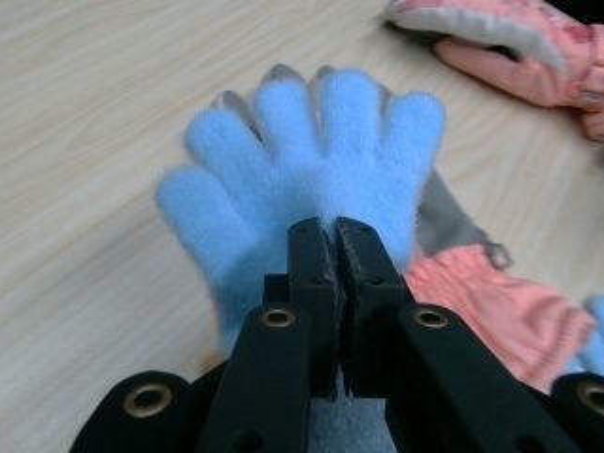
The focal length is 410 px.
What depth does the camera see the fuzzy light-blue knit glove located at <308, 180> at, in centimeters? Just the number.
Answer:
12.2
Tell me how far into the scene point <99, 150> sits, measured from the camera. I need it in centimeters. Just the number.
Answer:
22.6
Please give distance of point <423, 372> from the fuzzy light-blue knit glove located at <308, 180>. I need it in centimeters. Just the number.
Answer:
7.2
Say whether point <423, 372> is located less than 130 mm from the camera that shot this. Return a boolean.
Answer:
true
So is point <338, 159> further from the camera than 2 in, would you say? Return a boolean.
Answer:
true
